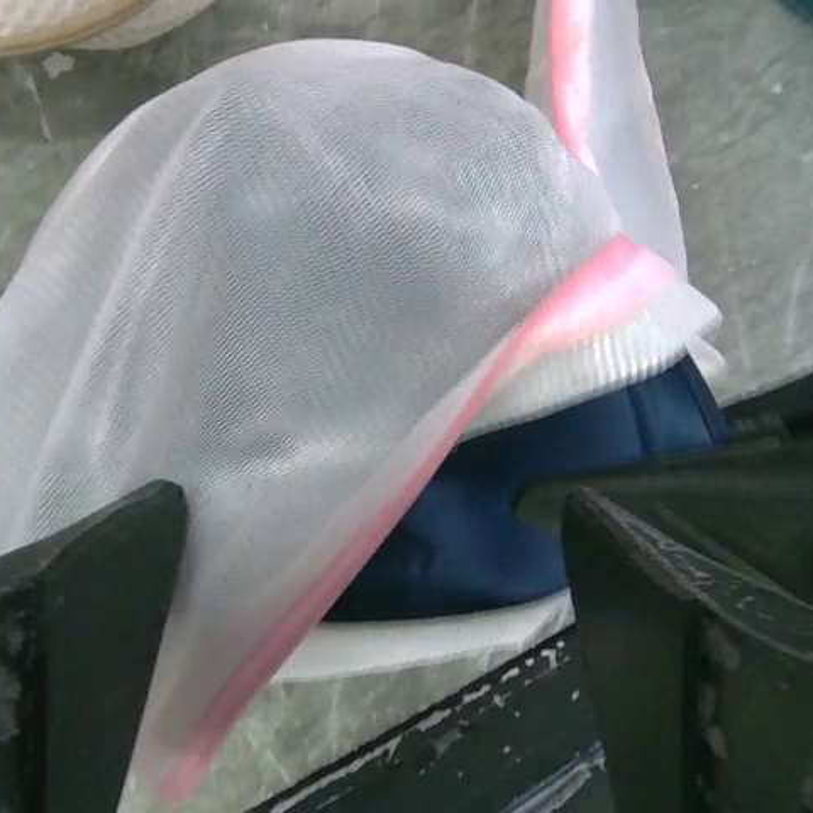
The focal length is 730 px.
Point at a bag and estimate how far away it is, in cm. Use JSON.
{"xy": [341, 278], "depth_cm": 14.3}
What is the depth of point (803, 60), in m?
0.373
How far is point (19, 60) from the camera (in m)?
0.207
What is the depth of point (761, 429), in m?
0.176
